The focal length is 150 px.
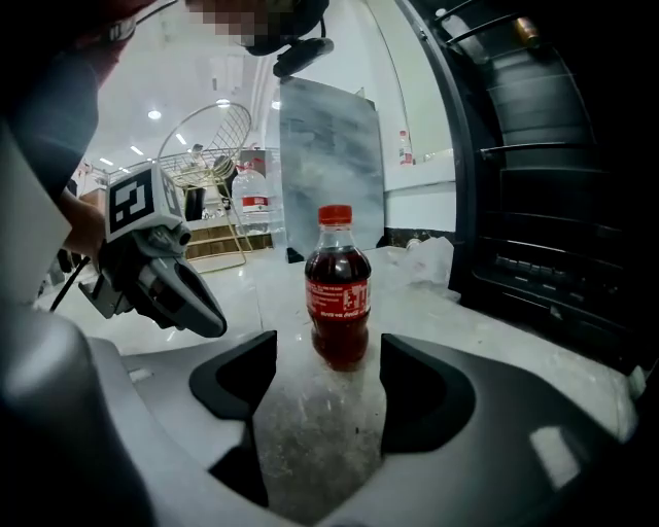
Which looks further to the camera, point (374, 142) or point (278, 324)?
point (374, 142)

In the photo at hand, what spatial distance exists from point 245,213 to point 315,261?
3.485 feet

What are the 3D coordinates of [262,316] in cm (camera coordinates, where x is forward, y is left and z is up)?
(25.2, 11.5, -11.0)

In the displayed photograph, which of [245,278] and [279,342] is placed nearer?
[279,342]

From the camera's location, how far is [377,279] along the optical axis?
38.2 centimetres

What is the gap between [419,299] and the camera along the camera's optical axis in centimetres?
26.4

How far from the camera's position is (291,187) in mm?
554

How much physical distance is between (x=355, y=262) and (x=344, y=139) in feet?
2.357

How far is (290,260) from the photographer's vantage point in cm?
59.7

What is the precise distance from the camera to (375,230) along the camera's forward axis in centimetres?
76.1

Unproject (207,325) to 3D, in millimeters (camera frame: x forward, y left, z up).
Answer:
(123, 118, -71)

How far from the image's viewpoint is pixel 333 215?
0.127 metres

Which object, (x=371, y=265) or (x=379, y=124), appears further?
(x=379, y=124)

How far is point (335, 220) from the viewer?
12.7 centimetres

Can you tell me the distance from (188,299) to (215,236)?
1388 millimetres

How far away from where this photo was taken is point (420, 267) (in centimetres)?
29.2

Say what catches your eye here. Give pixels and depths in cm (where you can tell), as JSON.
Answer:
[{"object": "bottle", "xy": [338, 287], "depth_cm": 11.8}, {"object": "open fridge", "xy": [545, 206]}]

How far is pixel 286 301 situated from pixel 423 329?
0.251 metres
